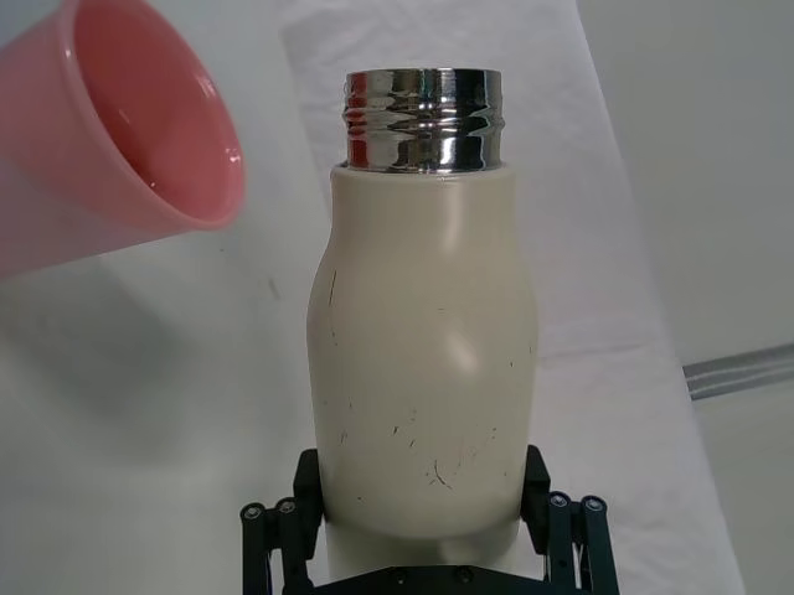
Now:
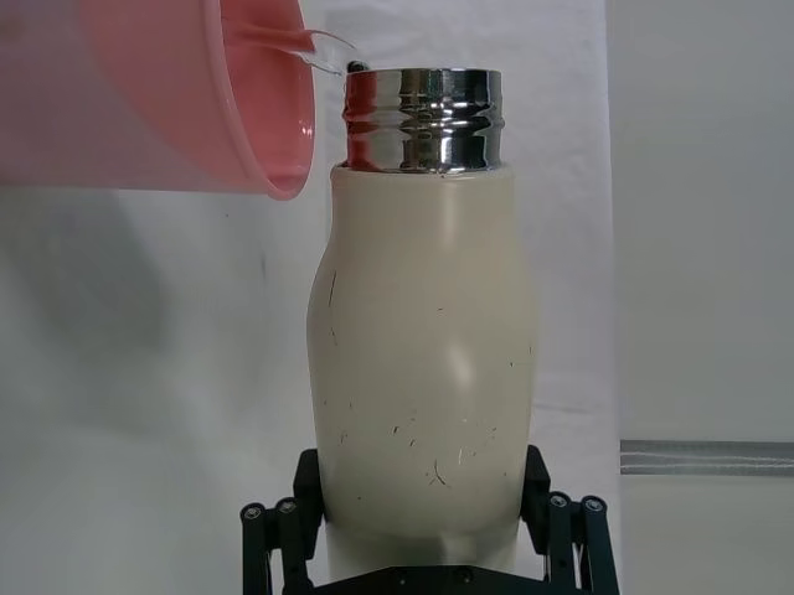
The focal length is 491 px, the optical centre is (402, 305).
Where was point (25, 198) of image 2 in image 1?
[13, 286]
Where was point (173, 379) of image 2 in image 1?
[199, 409]
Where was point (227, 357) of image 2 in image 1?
[252, 377]
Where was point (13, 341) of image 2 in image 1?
[33, 409]
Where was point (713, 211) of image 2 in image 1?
[732, 104]
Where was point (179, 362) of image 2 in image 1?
[201, 393]
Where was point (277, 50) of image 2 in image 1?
[187, 93]
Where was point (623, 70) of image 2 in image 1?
out of view
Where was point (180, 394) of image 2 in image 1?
[210, 421]
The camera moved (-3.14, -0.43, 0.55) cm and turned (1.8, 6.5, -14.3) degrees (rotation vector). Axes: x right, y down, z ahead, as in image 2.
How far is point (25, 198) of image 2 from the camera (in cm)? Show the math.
Same point in image 1: (13, 286)
Lens distortion: small
Without the rotation = (13, 286) rotated by (-1.8, -6.5, 14.3) degrees = (-67, 188)
Shift in x = -67 − 25 = -92 px
Pixels from centre = -67 − 402 = -469 px
Depth = (focal length × move right − pixels from centre × move ahead) ÷ shift = (491 × (-3.14) − (-469) × 0.55) ÷ (-92) = (-1541.74 − (-257.95)) ÷ (-92) = -1283.79 ÷ (-92) = 14.0 cm
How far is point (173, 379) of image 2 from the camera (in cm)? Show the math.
Same point in image 1: (199, 409)
Lens distortion: small
Without the rotation = (199, 409) rotated by (-1.8, -6.5, 14.3) degrees = (106, 367)
Shift in x = 106 − 173 = -67 px
Pixels from centre = 106 − 402 = -296 px
Depth = (focal length × move right − pixels from centre × move ahead) ÷ shift = (491 × (-3.14) − (-296) × 0.55) ÷ (-67) = (-1541.74 − (-162.8)) ÷ (-67) = -1378.94 ÷ (-67) = 20.6 cm
